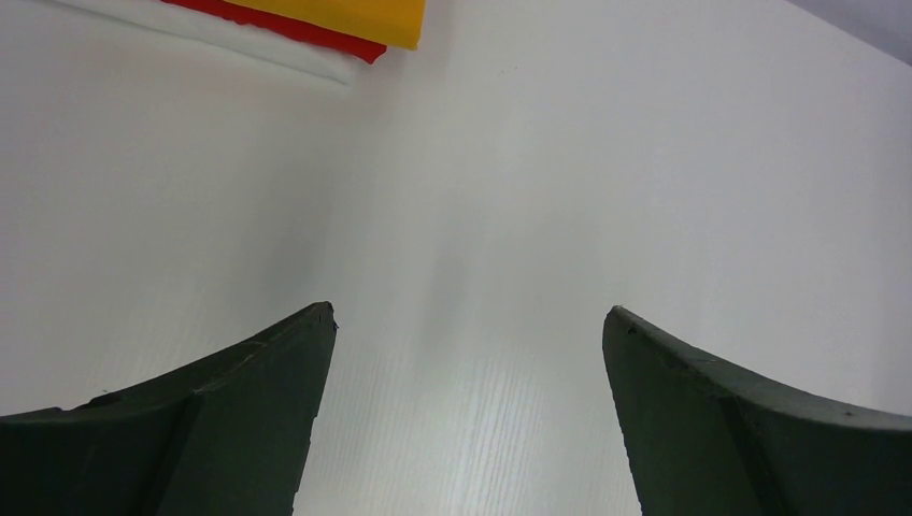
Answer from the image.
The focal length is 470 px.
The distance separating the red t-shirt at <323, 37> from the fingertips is 0.24m.
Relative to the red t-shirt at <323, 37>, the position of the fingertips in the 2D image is lower.
